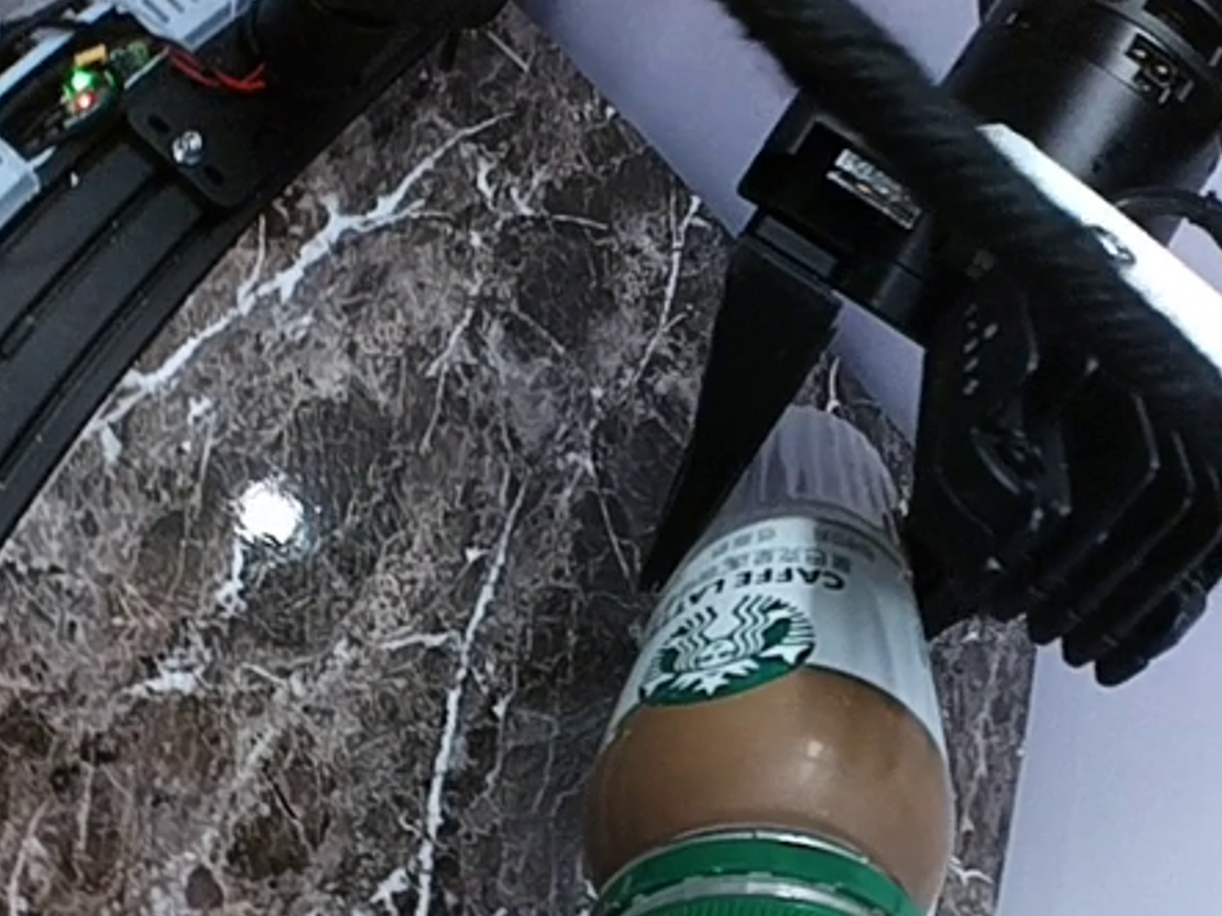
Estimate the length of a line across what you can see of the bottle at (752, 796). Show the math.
True size ≈ 4.6 cm
Opposite edges: (591, 779), (953, 819)
Apparent size = √((953 - 591)² + (819 - 779)²) = 364 px
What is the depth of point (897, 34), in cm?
51.7
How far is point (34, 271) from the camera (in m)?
0.281
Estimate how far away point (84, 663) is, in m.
0.281
